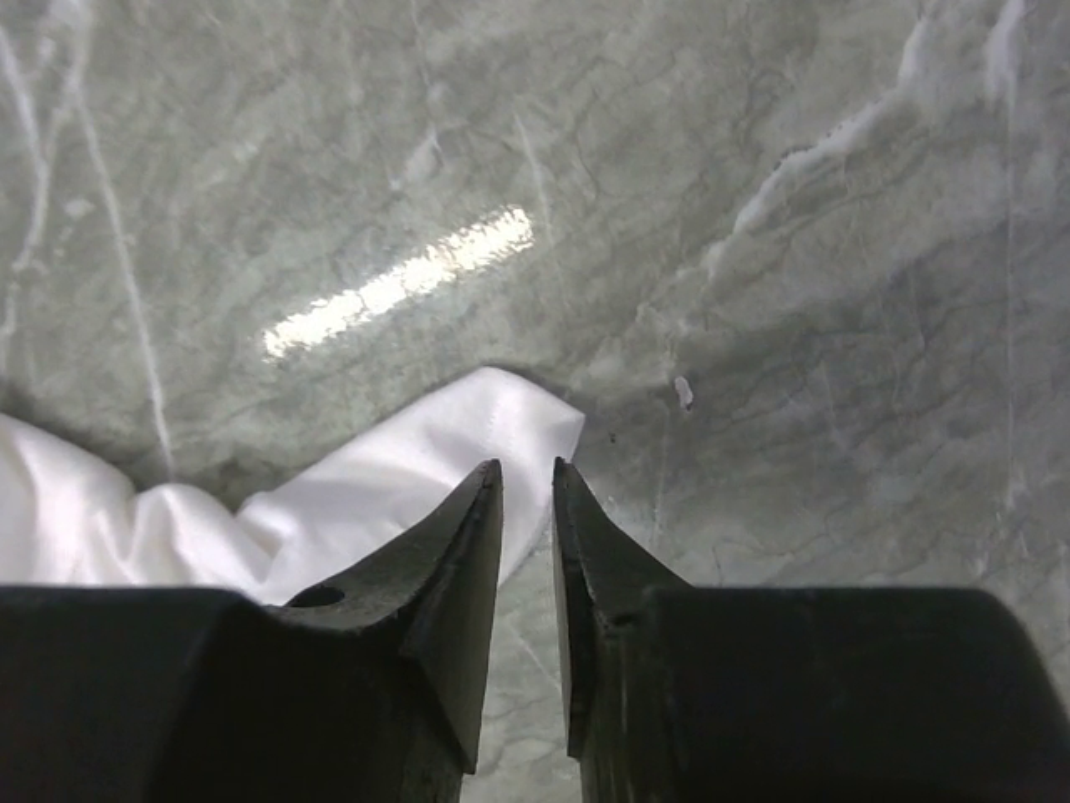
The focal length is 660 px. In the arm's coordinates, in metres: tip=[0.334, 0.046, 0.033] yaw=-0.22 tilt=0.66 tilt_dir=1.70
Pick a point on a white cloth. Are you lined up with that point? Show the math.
White cloth: pixel (76, 526)
Where the gripper would land if lowered vertically: (544, 454)
Offset right in the image ≈ -0.134 m
Offset up in the image ≈ -0.027 m
Image right, in the arm's axes = (cos(yaw), sin(yaw)) = (cos(-0.22), sin(-0.22)) = (0.976, -0.218)
Image up, in the arm's axes = (-sin(yaw), cos(yaw)) = (0.218, 0.976)
Move = offset right · image right + offset up · image up = -0.134 · (0.976, -0.218) + (-0.027) · (0.218, 0.976) = (-0.137, 0.003) m
Target = tip + move = (0.334, 0.046) + (-0.137, 0.003) = (0.197, 0.049) m
Distance to move = √((-0.137)² + 0.003²) = 0.137 m
Lined up (within 0.02 m)? 0.137 ≥ 0.02, so no
